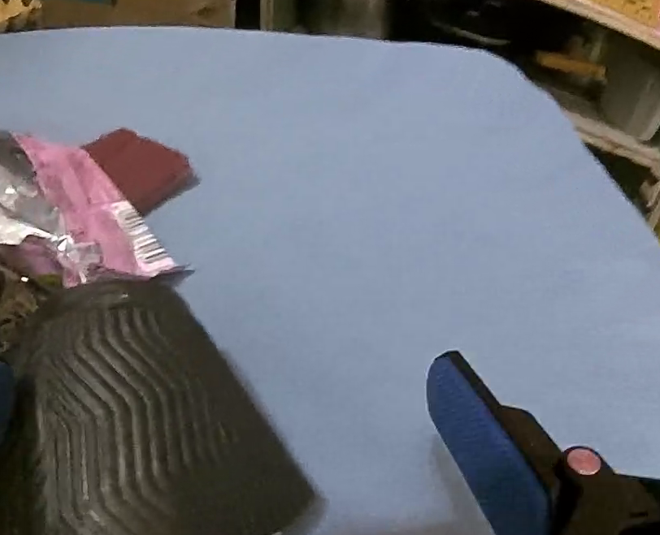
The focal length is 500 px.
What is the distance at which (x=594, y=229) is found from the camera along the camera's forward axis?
272 millimetres

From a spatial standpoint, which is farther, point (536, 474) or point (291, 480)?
point (291, 480)

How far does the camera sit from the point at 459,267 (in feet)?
0.76

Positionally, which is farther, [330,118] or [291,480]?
[330,118]

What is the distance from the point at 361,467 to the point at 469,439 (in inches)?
2.71

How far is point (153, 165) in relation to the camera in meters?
0.23

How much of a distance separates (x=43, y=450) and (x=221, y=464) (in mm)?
41

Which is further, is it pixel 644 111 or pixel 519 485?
pixel 644 111

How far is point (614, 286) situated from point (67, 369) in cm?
25.5

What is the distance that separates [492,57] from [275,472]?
45.0 centimetres

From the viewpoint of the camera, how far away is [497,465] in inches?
3.40

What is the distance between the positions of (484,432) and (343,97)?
0.934ft

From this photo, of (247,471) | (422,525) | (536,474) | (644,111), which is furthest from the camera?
(644,111)

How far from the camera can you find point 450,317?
0.687ft

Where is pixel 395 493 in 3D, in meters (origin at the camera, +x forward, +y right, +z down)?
(0.152, 0.024, 0.074)

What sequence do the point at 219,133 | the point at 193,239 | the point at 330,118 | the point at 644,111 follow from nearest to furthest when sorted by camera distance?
the point at 193,239 → the point at 219,133 → the point at 330,118 → the point at 644,111

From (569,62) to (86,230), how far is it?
811mm

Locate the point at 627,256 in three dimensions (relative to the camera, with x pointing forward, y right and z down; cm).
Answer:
(25.9, 17.9, -0.1)

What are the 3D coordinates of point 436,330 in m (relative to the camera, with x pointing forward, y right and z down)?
(0.204, 0.045, 0.026)

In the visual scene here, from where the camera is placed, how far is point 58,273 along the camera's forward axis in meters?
0.15

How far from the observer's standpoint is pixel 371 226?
0.24 metres

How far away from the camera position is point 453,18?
2.369ft

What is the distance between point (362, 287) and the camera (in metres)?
0.21
